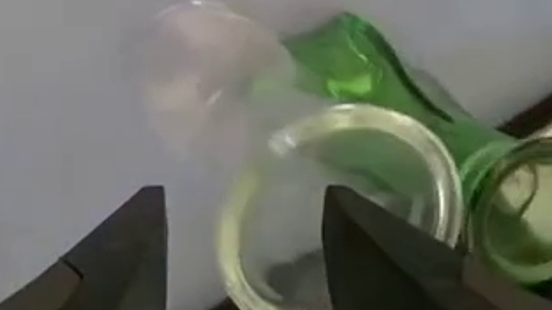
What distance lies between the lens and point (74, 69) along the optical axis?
8.75 inches

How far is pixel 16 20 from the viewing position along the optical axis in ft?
0.689

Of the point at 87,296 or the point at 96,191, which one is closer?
the point at 87,296

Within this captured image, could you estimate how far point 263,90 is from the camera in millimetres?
244

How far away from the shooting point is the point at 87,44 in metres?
0.220

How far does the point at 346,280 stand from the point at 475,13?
193mm

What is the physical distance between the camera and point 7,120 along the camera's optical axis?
222mm

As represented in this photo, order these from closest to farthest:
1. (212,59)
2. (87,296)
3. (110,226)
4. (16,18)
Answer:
(87,296), (110,226), (16,18), (212,59)

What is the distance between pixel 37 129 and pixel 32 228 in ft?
0.147

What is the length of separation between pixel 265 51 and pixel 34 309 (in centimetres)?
19.1

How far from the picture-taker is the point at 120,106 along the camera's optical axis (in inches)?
9.15

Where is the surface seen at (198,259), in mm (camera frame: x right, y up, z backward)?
(-36, -48, -266)

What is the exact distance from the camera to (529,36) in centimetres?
27.1

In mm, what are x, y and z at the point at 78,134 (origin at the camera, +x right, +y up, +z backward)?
(-82, 8, -232)

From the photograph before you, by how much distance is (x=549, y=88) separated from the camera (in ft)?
0.929

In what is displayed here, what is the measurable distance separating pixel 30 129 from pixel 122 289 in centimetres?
18.2

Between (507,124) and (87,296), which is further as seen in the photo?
(507,124)
